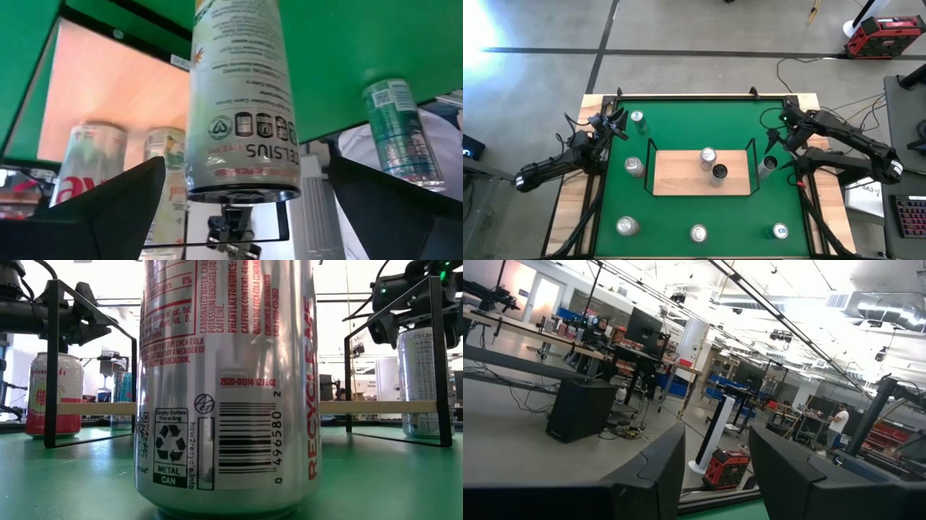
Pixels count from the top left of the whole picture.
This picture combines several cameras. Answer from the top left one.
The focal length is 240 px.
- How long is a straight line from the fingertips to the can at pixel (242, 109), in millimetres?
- 29 millimetres.
